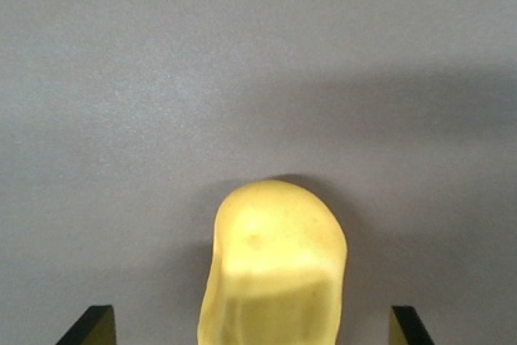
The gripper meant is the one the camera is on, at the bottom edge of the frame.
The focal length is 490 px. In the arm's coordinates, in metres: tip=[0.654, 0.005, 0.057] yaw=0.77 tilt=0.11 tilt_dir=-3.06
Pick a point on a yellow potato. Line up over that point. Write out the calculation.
Yellow potato: pixel (270, 319)
Where the gripper would land: (255, 334)
Offset right in the image: about 0.006 m
Offset up in the image: about 0.006 m
Image right, in the arm's axes = (cos(yaw), sin(yaw)) = (cos(0.77), sin(0.77)) = (0.718, 0.696)
Image up, in the arm's axes = (-sin(yaw), cos(yaw)) = (-0.696, 0.718)
Move = offset right * image right + offset up * image up = 0.006 * (0.718, 0.696) + 0.006 * (-0.696, 0.718) = (0.000, 0.008) m
New position = tip + move = (0.654, 0.005) + (0.000, 0.008) = (0.654, 0.013) m
Length of the move = sqrt(0.000^2 + 0.008^2) = 0.008 m
Lined up already (within 0.02 m)? 0.008 < 0.02, so yes
